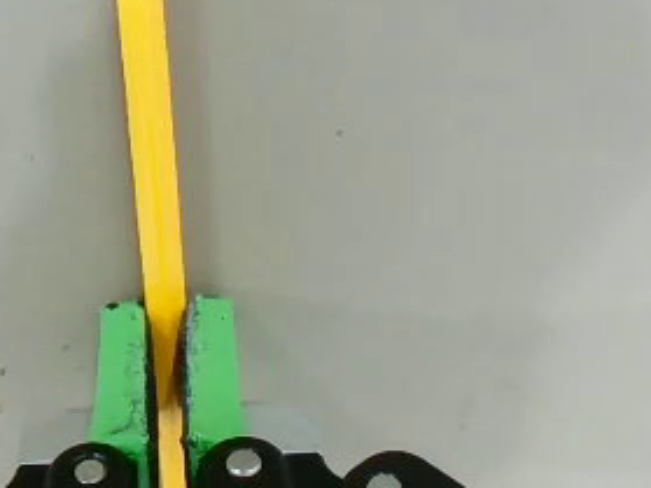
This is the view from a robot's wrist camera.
> closer one? the surface at (141, 276) / the pencil @ (141, 12)
The pencil @ (141, 12)
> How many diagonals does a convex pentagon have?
A convex pentagon has five diagonals.
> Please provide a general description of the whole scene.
A long, slender yellow object lies between the two green-padded jaws of a gripper and extends to the top edge of the photograph. Black gripper parts with round metallic fasteners appear along the bottom. The background is a mostly plain grey surface with a few small dark specks.
> From the camera, how far is the surface at (390, 138)? Roughly is fine. Don't use digits.
One hundred forty millimetres
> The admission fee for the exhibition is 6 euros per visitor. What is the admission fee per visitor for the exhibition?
The admission fee is 6 euros per visitor.
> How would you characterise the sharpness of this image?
Somewhat soft, with limited fine detail
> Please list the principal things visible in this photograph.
Yellow stick-like object, gripper jaws, grey surface
